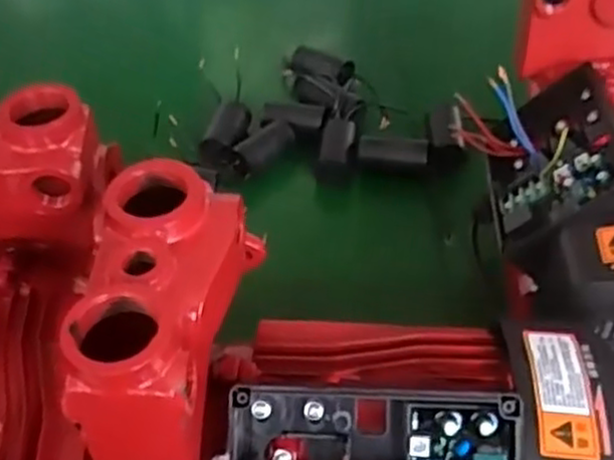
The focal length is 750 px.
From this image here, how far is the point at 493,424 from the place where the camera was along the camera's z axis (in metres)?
0.321

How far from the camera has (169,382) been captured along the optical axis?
0.887 ft

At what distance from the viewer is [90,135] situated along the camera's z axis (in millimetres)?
385

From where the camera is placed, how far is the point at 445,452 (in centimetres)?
32.4

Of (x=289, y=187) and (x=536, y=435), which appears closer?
(x=536, y=435)

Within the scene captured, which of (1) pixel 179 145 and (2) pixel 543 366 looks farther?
(1) pixel 179 145

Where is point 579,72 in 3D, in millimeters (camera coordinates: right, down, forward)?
(175, -101, 494)

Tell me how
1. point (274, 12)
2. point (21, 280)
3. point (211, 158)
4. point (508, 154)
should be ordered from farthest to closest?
point (274, 12) → point (211, 158) → point (508, 154) → point (21, 280)

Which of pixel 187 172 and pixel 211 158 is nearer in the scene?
pixel 187 172

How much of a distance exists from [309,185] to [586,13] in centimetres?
26.0

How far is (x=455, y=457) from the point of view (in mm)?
322

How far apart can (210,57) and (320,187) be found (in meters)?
2.345

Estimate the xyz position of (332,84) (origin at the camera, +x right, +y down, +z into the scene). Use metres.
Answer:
(0.022, -0.127, 0.658)

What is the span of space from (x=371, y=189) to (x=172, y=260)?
352mm

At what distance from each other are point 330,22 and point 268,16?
24.4 cm

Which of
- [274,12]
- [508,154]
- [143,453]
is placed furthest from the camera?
[274,12]

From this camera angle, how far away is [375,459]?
33.5 cm

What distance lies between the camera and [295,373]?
14.15 inches

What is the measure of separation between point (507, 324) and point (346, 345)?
0.081 meters

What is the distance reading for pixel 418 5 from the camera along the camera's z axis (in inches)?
58.34

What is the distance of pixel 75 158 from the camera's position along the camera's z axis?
0.368m

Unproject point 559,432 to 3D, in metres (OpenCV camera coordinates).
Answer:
(0.109, 0.088, 0.332)

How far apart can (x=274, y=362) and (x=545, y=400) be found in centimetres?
12.4
